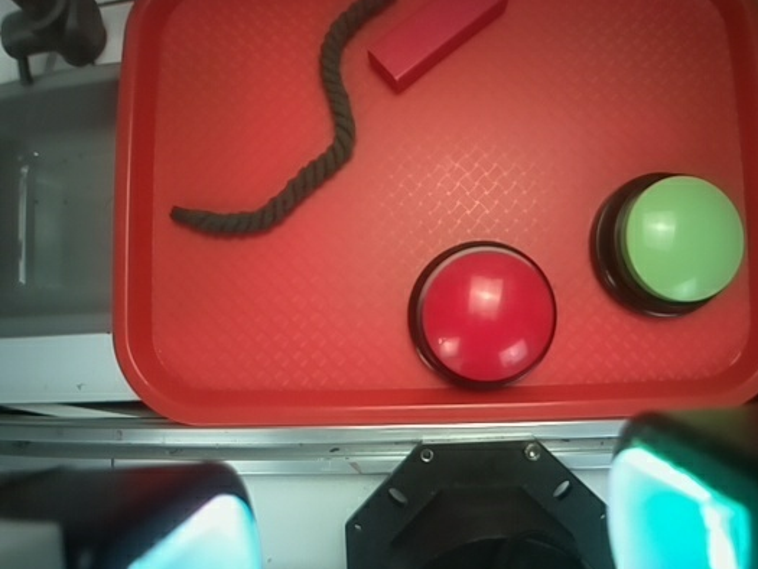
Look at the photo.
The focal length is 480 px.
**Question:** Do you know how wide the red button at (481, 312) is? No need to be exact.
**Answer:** about 8cm

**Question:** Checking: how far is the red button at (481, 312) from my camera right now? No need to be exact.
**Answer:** about 26cm

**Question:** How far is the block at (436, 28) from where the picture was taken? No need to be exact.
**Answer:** about 29cm

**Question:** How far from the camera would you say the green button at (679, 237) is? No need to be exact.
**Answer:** about 26cm

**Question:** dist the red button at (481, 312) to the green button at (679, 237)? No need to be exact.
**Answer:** about 12cm

